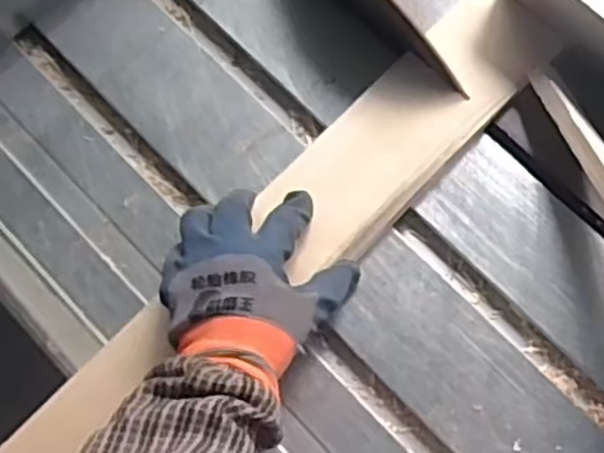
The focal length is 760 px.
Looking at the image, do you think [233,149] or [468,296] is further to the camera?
[233,149]

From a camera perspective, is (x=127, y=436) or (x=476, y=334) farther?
(x=476, y=334)

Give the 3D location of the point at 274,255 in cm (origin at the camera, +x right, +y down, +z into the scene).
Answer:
(-1.6, 2.0, 53.2)

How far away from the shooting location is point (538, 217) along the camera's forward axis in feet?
1.87

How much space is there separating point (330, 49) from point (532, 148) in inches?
7.34

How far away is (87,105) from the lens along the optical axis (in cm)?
68.0

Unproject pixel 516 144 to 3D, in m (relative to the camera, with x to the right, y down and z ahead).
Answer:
(0.172, -0.066, 0.596)

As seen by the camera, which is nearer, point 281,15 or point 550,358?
point 550,358

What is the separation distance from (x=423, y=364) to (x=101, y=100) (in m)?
0.35

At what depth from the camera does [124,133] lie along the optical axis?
667 mm

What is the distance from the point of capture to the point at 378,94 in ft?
1.99

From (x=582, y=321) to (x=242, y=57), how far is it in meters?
0.36

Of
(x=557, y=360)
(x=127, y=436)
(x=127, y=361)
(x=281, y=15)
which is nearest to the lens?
(x=127, y=436)

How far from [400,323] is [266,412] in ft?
0.47

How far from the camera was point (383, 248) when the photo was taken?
0.59 m

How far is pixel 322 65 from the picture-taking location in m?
0.64

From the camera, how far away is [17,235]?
0.65 m

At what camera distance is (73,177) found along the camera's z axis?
652 mm

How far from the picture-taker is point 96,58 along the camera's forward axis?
687mm

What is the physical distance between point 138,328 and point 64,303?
0.06 m

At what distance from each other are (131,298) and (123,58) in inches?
8.09

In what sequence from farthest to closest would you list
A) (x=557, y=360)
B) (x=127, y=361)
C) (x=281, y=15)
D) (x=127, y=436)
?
1. (x=281, y=15)
2. (x=127, y=361)
3. (x=557, y=360)
4. (x=127, y=436)

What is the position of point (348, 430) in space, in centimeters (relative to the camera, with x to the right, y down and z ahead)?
(3.5, 14.5, 55.0)
